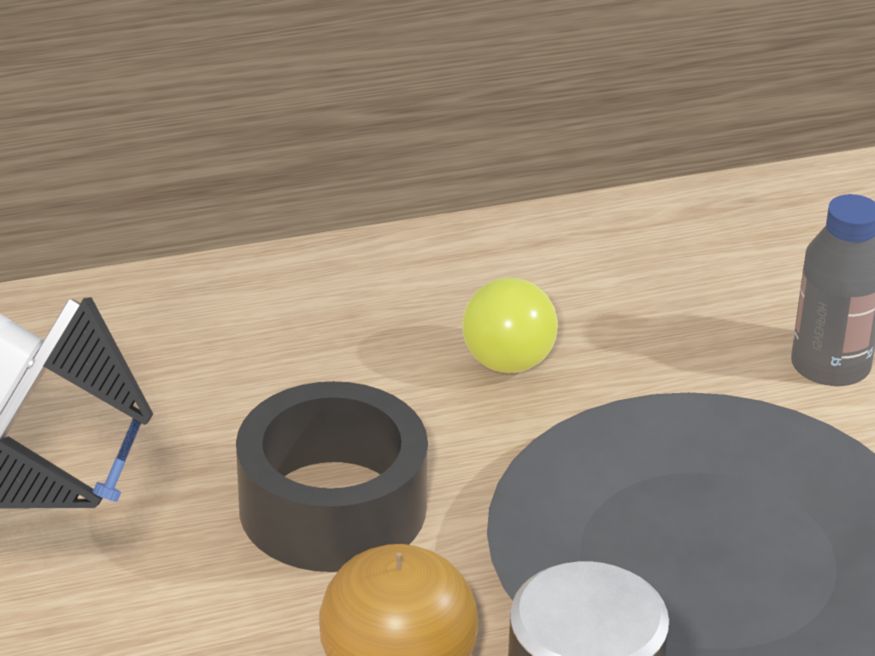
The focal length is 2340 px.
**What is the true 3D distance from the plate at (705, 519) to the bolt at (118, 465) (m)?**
~0.39 m

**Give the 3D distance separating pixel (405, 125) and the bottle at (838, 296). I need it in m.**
I'd say 1.50 m.

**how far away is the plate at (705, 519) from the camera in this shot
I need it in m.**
The camera is 1.30 m from the plate at (705, 519).

